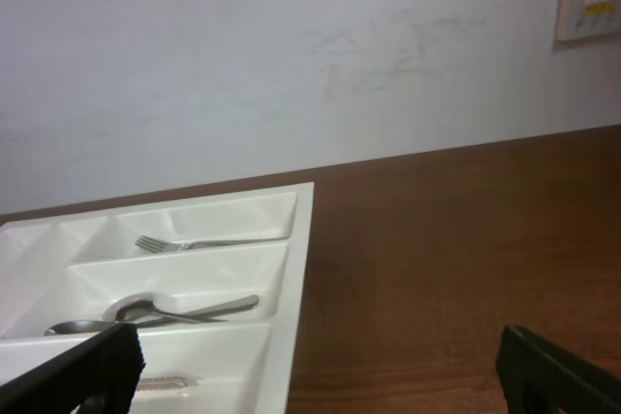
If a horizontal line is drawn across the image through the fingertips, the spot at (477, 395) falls below it.
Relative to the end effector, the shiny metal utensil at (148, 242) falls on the left.
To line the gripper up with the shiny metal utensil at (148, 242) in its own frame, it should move 9 in to the left and 7 in down.
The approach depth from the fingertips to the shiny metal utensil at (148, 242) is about 14 in.
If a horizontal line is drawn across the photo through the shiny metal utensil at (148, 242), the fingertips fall below it.
